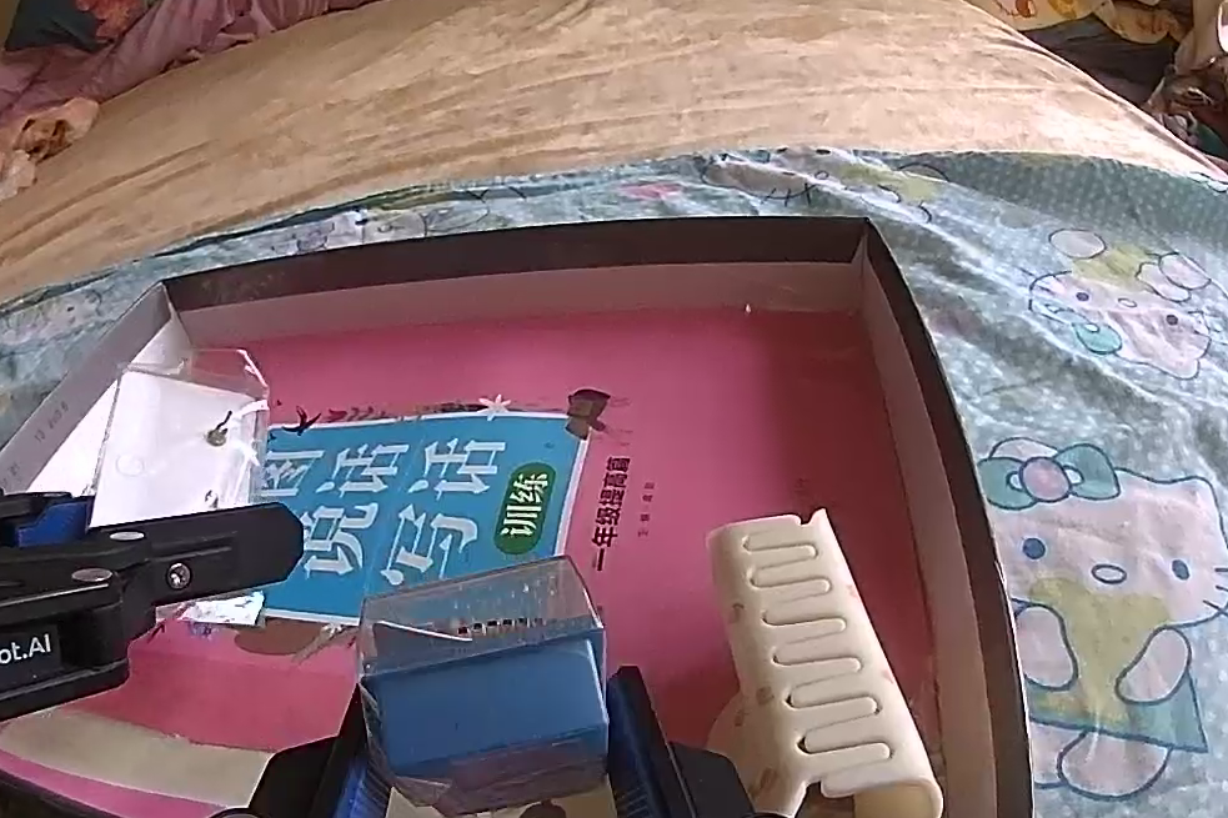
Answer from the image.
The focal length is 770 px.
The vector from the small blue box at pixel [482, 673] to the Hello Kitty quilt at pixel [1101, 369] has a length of 9.7 in.
